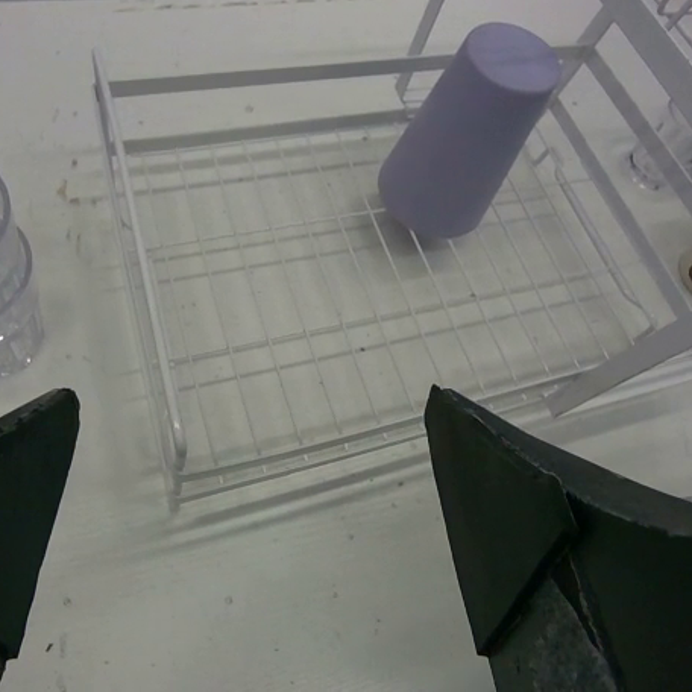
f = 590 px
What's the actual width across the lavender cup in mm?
Looks like 71 millimetres.
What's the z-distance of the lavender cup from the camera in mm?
The camera is 363 millimetres from the lavender cup.
